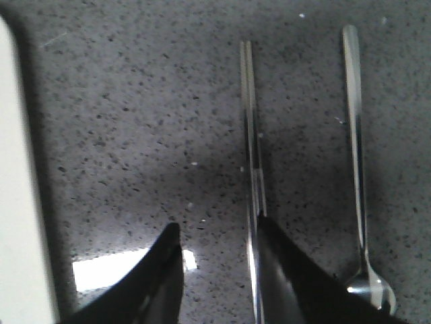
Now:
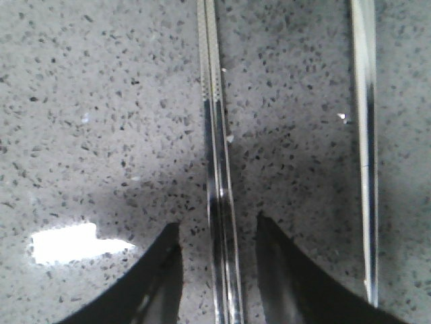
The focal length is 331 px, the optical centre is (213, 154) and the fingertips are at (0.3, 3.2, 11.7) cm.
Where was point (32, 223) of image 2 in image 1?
[120, 195]
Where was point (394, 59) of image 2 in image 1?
[374, 80]
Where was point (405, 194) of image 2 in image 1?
[385, 172]
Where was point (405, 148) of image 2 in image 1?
[383, 140]
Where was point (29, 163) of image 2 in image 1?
[120, 153]
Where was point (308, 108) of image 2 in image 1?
[315, 113]
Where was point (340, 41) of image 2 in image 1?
[336, 69]
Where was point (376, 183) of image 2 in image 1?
[363, 165]
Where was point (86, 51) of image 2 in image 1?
[163, 77]
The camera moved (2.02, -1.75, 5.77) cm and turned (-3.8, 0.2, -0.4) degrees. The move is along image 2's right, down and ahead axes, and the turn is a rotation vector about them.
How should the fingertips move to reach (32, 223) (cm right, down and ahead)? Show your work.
Same point in image 1: (120, 195)
Lens distortion: small
With the camera's turn undone = (120, 195) rotated by (3.8, -0.2, 0.4) degrees = (119, 172)
Parallax in x = 119 - 32 = 87 px
Pixels from centre = 119 - 213 = -94 px
Depth = (focal length * move right - pixels from centre * move ahead) / parallax = (331 * 2.02 - (-94) * 5.77) / 87 = (668.62 - (-542.38)) / 87 = 1211 / 87 = 13.9 cm
Right of the camera = (x - centre x) * depth / focal length = (32 - 213) * 13.9 / 331 = -7.6 cm
Down from the camera = (y - centre y) * depth / focal length = (223 - 154) * 13.9 / 331 = 2.9 cm
Offset = (right, down, depth) - fingertips = (-7.6, 2.9, 13.9) - (0.3, 3.2, 11.7) = (-7.9, -0.3, 2.2) cm
Would the fingertips close on that exact spot? no
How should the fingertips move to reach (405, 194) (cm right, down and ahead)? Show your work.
Same point in image 1: (385, 172)
Lens distortion: small
With the camera's turn undone = (385, 172) rotated by (3.8, -0.2, 0.4) degrees = (383, 151)
Parallax in y = 151 - 194 = -43 px
Pixels from centre = 151 - 154 = -3 px
Depth = (focal length * move down - pixels from centre * move ahead) / parallax = (331 * (-1.75) - (-3) * 5.77) / (-43) = (-579.25 - (-17.31)) / (-43) = -561.94 / (-43) = 13.1 cm
Right of the camera = (x - centre x) * depth / focal length = (405 - 213) * 13.1 / 331 = 7.6 cm
Down from the camera = (y - centre y) * depth / focal length = (194 - 154) * 13.1 / 331 = 1.6 cm
Offset = (right, down, depth) - fingertips = (7.6, 1.6, 13.1) - (0.3, 3.2, 11.7) = (7.3, -1.6, 1.4) cm
Would the fingertips close on that exact spot? no
